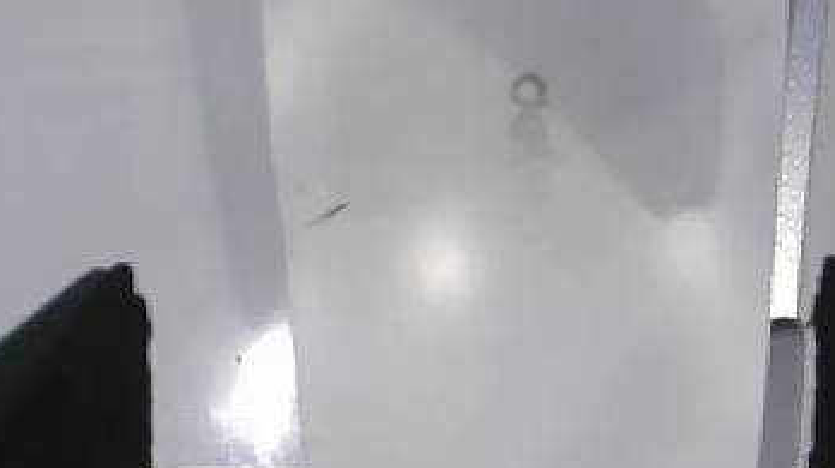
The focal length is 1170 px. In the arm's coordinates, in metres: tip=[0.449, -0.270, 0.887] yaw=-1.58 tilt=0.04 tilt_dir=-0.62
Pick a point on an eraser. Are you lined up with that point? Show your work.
Eraser: at (521, 51)
Where the gripper would land: (470, 224)
Offset right in the image ~ 0.006 m
Offset up in the image ~ 0.021 m
Image right, in the arm's axes = (cos(yaw), sin(yaw)) = (cos(-1.58), sin(-1.58)) = (-0.009, -1.000)
Image up, in the arm's axes = (-sin(yaw), cos(yaw)) = (1.000, -0.009)
Move = offset right * image right + offset up * image up = 0.006 * (-0.009, -1.000) + 0.021 * (1.000, -0.009) = (0.021, -0.006) m
Goal = tip + move = (0.449, -0.270) + (0.021, -0.006) = (0.470, -0.276) m
Distance to move = sqrt(0.021**2 + (-0.006)**2) = 0.022 m
Lined up (within 0.02 m)? 0.022 >= 0.02, so no
